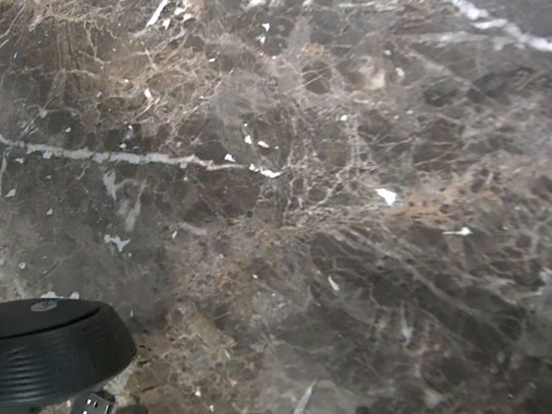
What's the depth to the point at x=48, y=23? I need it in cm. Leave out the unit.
32.0

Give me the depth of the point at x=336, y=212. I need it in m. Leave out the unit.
0.185

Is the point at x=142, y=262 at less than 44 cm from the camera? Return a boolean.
True

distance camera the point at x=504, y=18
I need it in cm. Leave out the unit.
18.0

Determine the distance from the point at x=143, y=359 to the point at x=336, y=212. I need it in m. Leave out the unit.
0.110

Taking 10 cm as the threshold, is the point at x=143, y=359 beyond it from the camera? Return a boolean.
True

